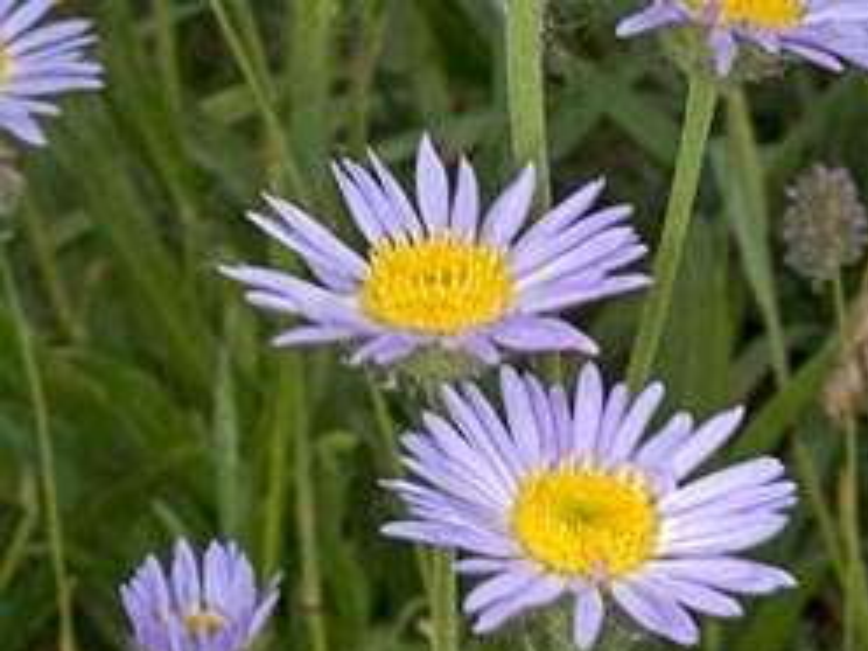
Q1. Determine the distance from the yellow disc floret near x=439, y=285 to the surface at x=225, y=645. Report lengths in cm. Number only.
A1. 4.5

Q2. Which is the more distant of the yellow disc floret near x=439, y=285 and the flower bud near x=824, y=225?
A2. flower bud

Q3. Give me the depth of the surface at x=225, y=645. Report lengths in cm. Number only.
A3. 50.0

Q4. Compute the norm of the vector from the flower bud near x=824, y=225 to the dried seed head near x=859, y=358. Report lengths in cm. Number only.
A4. 1.7

